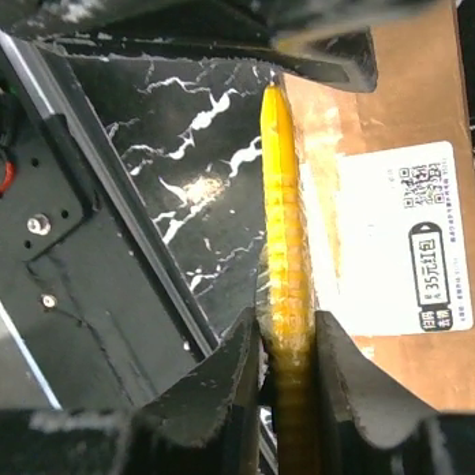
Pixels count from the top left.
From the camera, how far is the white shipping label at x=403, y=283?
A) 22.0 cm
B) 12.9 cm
A
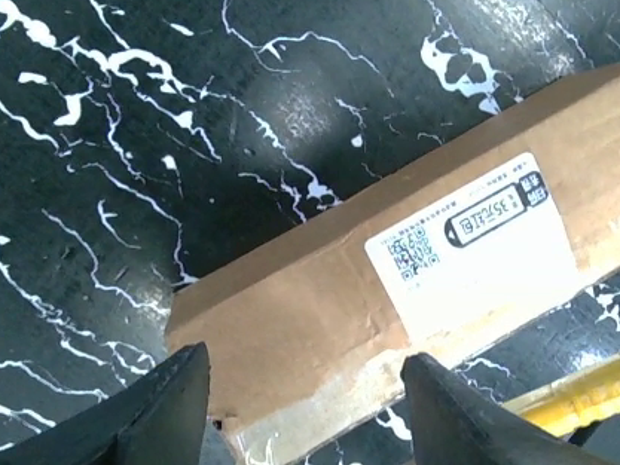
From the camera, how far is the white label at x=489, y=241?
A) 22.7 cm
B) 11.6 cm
A
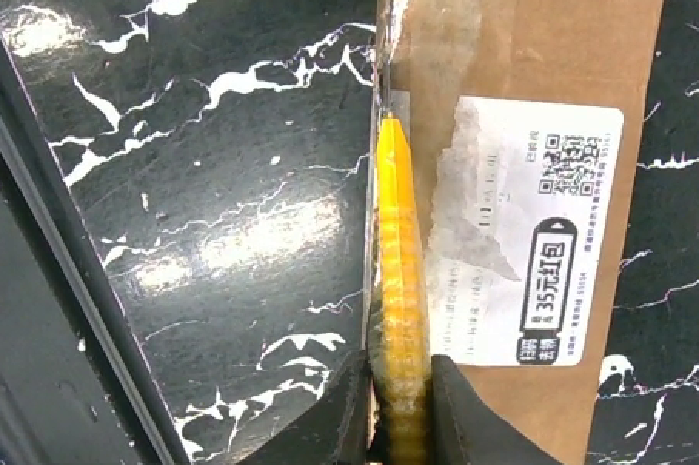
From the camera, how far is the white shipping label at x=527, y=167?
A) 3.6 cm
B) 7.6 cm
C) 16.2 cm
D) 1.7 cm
C
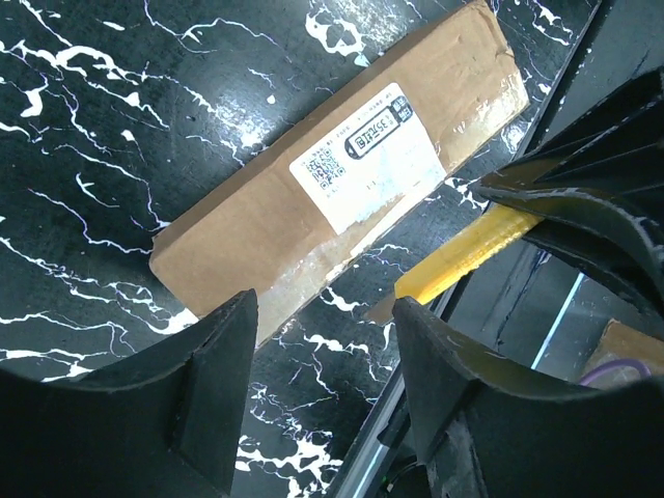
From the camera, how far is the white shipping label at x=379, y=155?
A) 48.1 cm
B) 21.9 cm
B
